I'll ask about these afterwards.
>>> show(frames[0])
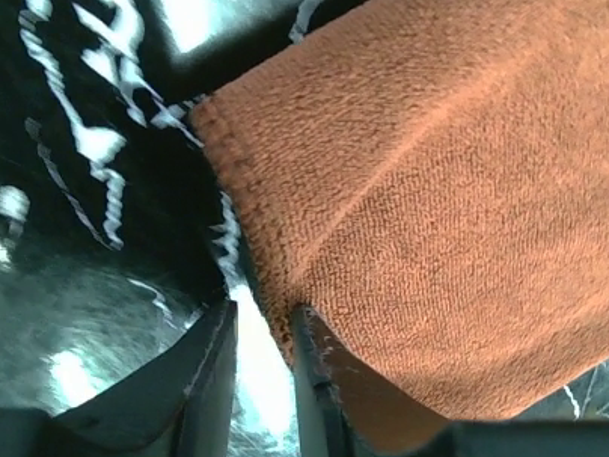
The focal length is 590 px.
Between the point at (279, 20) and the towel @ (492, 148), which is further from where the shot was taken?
towel @ (492, 148)
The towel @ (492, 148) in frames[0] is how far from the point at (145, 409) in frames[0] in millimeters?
103
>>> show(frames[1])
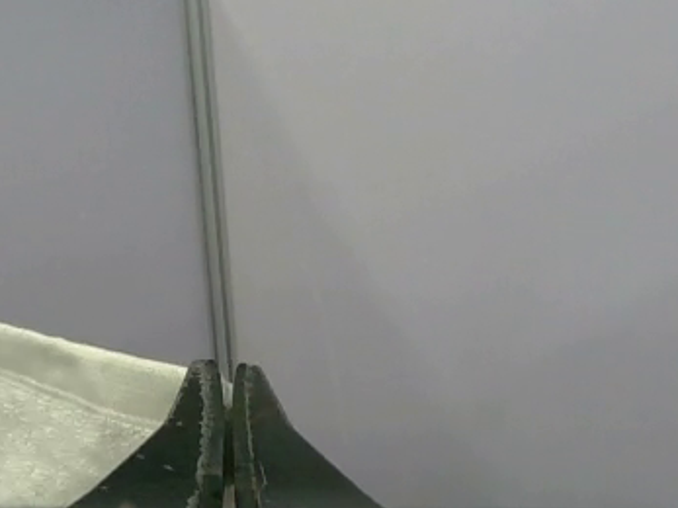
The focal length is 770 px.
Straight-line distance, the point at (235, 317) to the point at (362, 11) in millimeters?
495
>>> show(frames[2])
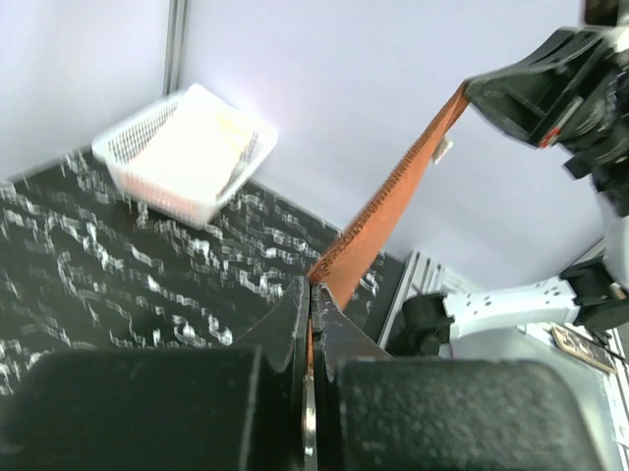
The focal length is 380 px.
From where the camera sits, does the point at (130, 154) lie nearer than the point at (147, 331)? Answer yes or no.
No
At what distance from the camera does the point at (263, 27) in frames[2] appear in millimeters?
803
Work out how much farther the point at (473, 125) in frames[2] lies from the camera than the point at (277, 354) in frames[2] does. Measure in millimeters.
675
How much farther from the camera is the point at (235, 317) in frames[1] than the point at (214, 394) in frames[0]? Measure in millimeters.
1075
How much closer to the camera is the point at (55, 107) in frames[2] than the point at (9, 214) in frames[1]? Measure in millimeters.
236
